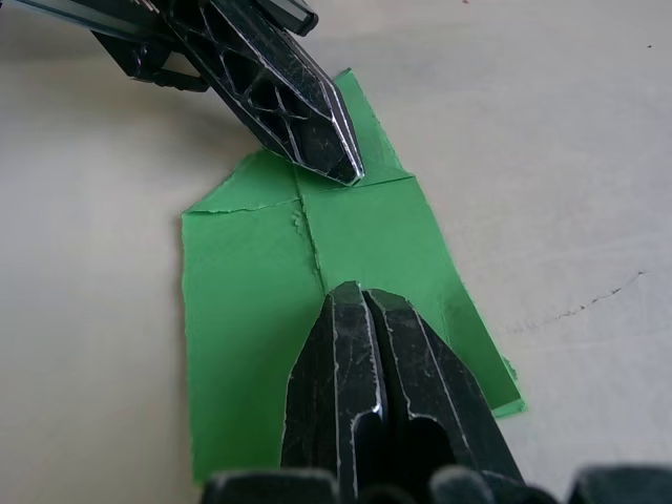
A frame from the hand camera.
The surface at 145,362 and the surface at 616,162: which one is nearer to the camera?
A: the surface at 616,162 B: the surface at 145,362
B
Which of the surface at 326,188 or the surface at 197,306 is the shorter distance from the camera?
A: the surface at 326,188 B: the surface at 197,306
B
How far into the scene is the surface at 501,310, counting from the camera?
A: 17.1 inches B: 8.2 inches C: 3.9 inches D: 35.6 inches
C
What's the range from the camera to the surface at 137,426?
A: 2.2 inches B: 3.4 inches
B
